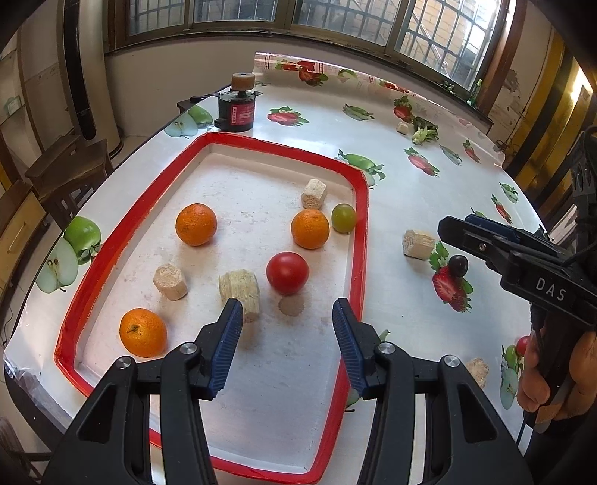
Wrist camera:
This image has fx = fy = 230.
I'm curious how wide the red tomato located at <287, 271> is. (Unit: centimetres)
3.1
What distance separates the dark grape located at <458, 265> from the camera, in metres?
0.209
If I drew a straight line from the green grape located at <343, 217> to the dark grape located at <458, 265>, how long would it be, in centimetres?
15.0
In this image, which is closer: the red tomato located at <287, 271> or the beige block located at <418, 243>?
red tomato
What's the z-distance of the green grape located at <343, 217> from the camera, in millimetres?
212
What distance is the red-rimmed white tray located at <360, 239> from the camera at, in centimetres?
19.9
